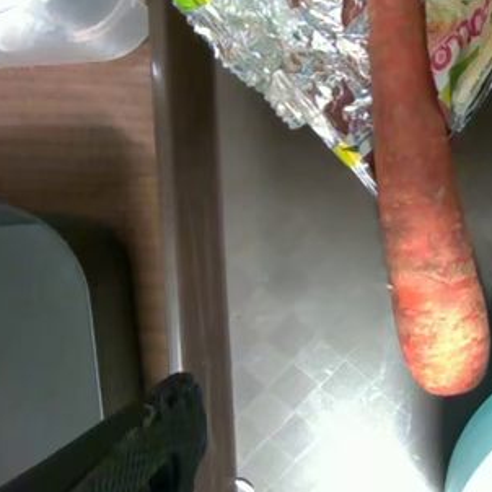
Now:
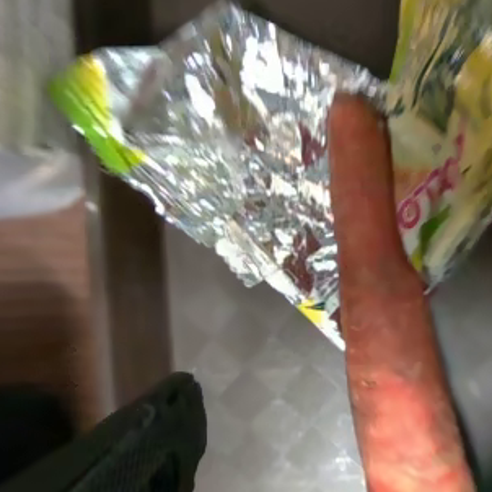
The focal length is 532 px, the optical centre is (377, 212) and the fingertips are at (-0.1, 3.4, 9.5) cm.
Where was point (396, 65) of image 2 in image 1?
out of view
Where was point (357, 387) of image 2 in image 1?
[389, 209]
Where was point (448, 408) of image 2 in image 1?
[465, 234]
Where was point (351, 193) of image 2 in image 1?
[388, 41]
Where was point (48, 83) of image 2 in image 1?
out of view
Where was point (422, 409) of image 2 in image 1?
[445, 225]
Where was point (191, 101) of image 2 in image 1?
out of view
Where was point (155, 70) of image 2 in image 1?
out of view
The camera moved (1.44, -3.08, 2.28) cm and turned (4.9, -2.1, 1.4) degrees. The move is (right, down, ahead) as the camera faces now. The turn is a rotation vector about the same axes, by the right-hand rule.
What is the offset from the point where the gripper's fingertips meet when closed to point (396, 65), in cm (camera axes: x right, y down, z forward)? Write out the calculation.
Match in image 1: out of view, so can't triangulate
Depth by eye ≈ 13.2 cm
Right of the camera = (x - centre x) * depth / focal length = (396 - 377) * 13.2 / 532 = 0.5 cm
Down from the camera = (y - centre y) * depth / focal length = (65 - 212) * 13.2 / 532 = -3.6 cm
From the fingertips = (right, down, depth) - fingertips = (0.5, -3.6, 13.2) - (-0.1, 3.4, 9.5) = (0.6, -7.0, 3.7) cm
Between the fingers? no
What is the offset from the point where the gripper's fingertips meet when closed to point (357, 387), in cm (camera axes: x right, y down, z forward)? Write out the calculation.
Match in image 1: (389, 209)
Lens distortion: small
Corrected for the turn = (389, 209) rotated by (-4.9, 2.1, -1.4) degrees = (409, 254)
Parallax in y = 254 - 387 = -133 px
Pixels from centre = 254 - 212 = 42 px
Depth = (focal length * move down - pixels from centre * move ahead) / parallax = (532 * (-3.08) - 42 * 2.28) / (-133) = (-1638.56 - 95.76) / (-133) = -1734.32 / (-133) = 13.0 cm
Right of the camera = (x - centre x) * depth / focal length = (357 - 377) * 13.0 / 532 = -0.5 cm
Down from the camera = (y - centre y) * depth / focal length = (387 - 212) * 13.0 / 532 = 4.3 cm
From the fingertips = (right, down, depth) - fingertips = (-0.5, 4.3, 13.0) - (-0.1, 3.4, 9.5) = (-0.4, 0.9, 3.5) cm
Between the fingers? no
